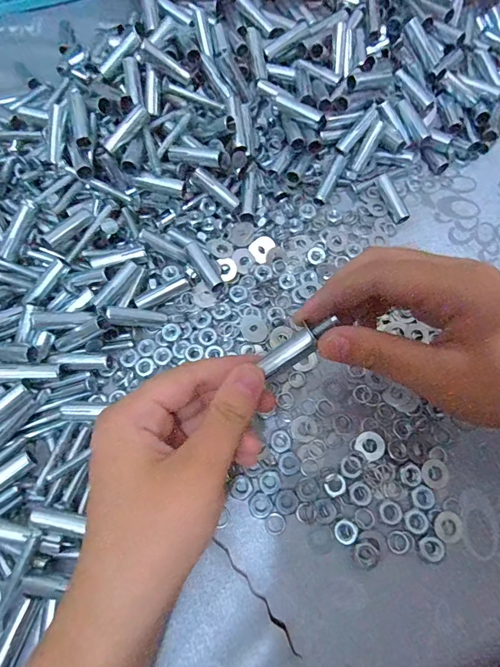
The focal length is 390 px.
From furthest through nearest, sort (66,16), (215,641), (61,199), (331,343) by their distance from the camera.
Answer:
(66,16) > (61,199) > (215,641) > (331,343)

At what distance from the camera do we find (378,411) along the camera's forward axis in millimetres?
247

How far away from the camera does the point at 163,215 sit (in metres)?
0.305

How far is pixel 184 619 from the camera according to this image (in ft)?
0.694

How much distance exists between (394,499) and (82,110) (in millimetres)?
327

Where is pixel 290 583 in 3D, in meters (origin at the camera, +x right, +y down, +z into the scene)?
(0.022, 0.136, 0.215)

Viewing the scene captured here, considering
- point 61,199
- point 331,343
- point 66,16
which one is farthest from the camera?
point 66,16

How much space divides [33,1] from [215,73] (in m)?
0.294

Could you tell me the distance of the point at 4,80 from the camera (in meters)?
0.388

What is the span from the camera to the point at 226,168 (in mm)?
307

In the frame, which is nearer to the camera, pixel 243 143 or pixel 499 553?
pixel 499 553

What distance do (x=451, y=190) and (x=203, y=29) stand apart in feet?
0.758

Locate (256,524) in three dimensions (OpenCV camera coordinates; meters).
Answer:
(0.004, 0.109, 0.225)

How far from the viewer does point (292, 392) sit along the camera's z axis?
25.6 centimetres

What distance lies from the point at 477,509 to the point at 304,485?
0.325 ft

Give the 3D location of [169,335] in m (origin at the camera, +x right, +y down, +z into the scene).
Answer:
(-0.055, 0.002, 0.268)

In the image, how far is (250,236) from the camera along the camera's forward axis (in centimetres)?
28.8

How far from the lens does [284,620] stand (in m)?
0.208

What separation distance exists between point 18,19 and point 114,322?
404 mm

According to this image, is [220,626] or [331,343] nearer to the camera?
[331,343]

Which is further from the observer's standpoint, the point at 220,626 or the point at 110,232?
the point at 110,232

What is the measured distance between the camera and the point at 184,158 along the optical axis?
28.7 centimetres

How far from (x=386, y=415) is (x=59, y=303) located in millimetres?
224
